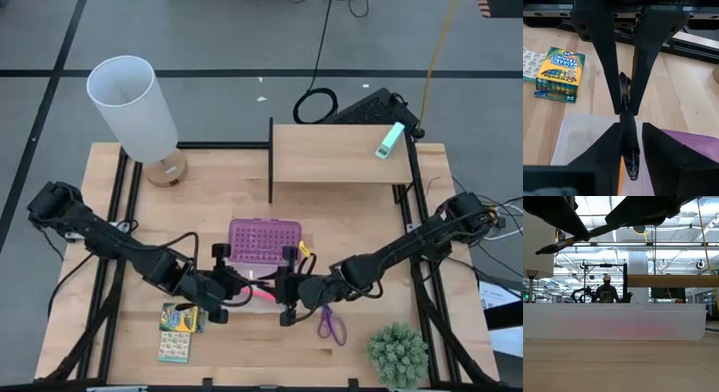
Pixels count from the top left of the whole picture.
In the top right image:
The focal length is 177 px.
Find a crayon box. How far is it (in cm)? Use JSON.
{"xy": [559, 73], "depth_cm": 31.3}
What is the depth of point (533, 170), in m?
0.04
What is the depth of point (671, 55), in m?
0.52
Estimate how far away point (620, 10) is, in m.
0.13
